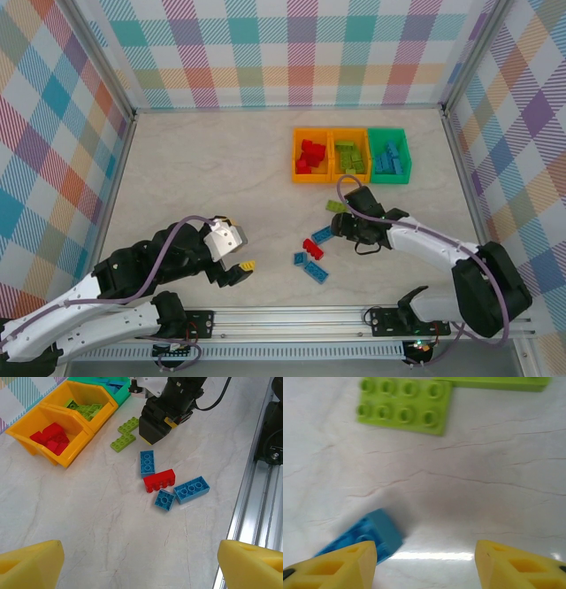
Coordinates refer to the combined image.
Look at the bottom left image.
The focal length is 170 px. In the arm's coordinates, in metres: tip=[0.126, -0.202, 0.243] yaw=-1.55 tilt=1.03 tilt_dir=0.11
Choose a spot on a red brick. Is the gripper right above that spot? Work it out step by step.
Red brick: at (159, 480)
Where the gripper would land: (159, 579)
Gap right in the image: about 0.014 m
Gap up in the image: about 0.173 m
Image right, in the arm's axes = (cos(yaw), sin(yaw)) = (cos(-1.55), sin(-1.55)) = (0.021, -1.000)
Image up, in the arm's axes = (-sin(yaw), cos(yaw)) = (1.000, 0.021)
Move = gap right * image right + gap up * image up = 0.014 * (0.021, -1.000) + 0.173 * (1.000, 0.021) = (0.173, -0.010) m
New position = tip + move = (0.126, -0.202) + (0.173, -0.010) = (0.299, -0.212) m
Distance to move = sqrt(0.173^2 + (-0.010)^2) = 0.173 m
Lined up (within 0.02 m)? 0.173 >= 0.02, so no
